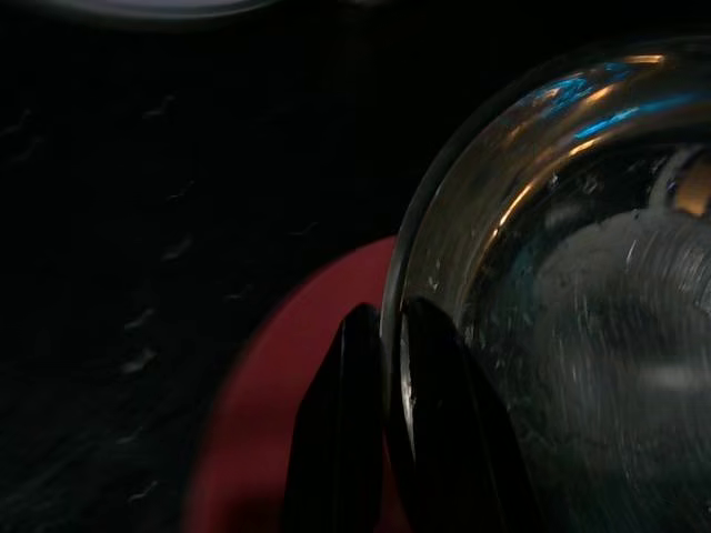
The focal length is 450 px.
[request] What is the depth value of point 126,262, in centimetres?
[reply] 17.8
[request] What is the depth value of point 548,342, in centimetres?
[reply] 12.8
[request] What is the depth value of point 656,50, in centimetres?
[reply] 12.5
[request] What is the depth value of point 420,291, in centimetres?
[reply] 11.3
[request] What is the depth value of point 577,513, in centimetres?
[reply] 11.0
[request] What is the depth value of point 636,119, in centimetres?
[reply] 13.7
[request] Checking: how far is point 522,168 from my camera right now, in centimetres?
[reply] 13.4
